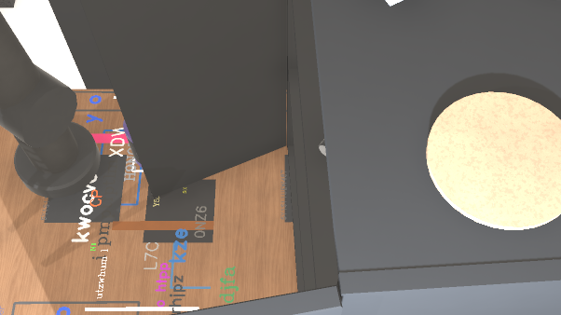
Subtracting the depth of the spot at pixel (549, 163) from that of the spot at pixel (55, 177) gives 72 cm.
Depth comparison of the spot at pixel (83, 184) and the coaster at (504, 160): the farther is the spot at pixel (83, 184).
As for the spot at pixel (124, 30) and the spot at pixel (278, 140), the farther away is the spot at pixel (278, 140).
The spot at pixel (549, 163) and the coaster at (504, 160) sit about 3 cm from each other.
